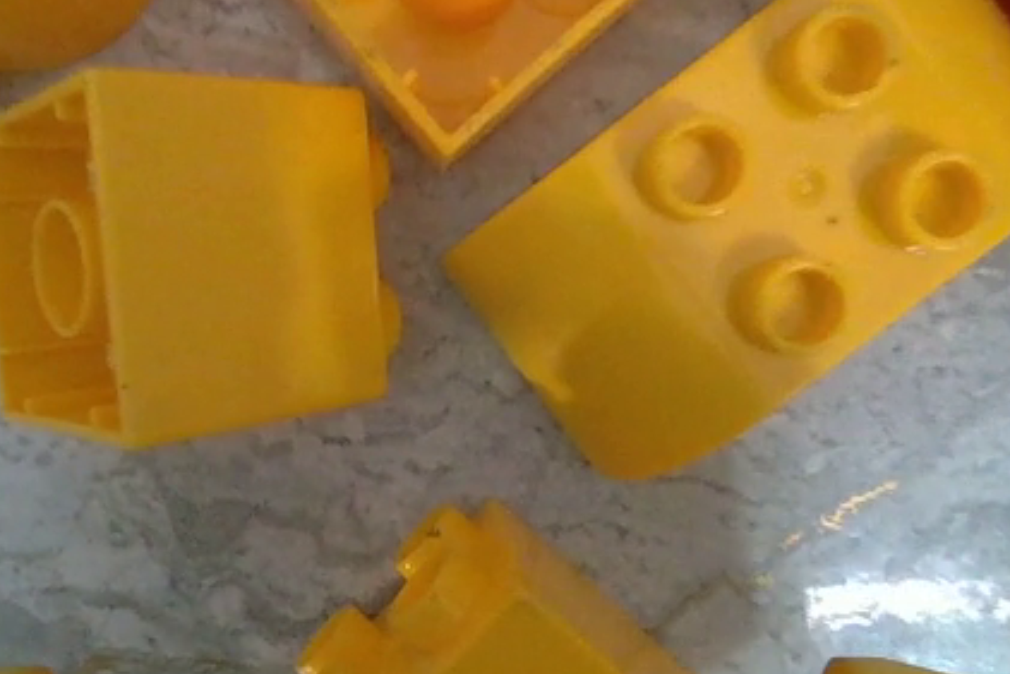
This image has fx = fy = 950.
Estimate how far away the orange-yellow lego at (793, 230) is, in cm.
9.1
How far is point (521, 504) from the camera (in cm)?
11.1
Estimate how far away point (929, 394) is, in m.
0.110
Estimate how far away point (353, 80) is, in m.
0.106
